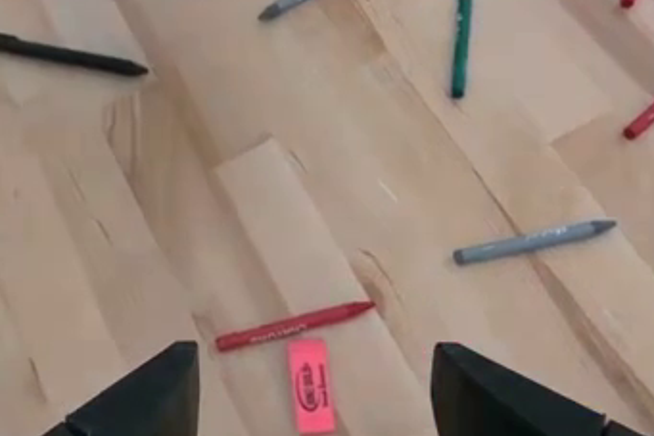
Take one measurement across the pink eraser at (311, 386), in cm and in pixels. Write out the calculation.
Real size ≈ 4.8 cm
Opposite edges: (306, 341), (317, 433)
Apparent size = √((317 − 306)² + (433 − 341)²) = 93 px
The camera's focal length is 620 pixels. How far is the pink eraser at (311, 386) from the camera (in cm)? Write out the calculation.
Depth = focal length × real size ÷ apparent size = 620 × 4.8 ÷ 93 = 32.0 cm
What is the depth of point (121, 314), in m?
0.36
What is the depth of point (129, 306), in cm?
35.8
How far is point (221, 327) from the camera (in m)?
0.35
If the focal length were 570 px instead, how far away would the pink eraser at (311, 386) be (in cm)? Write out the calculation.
Depth = focal length × real size ÷ apparent size = 570 × 4.8 ÷ 93 = 29.4 cm
